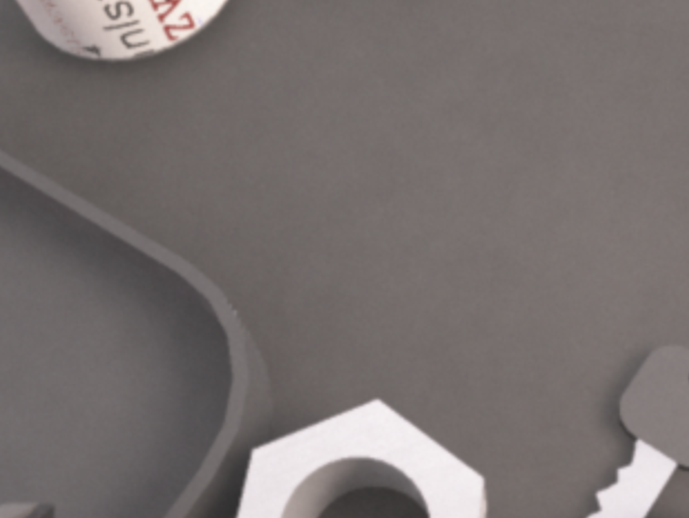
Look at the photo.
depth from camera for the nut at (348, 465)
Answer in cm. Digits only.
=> 15.2
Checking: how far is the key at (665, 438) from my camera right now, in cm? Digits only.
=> 15.7
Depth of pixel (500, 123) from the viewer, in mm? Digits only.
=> 198
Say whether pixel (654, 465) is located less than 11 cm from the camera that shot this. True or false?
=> False
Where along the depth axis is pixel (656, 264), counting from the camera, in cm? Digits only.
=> 17.6
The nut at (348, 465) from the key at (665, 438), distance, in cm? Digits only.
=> 5.7
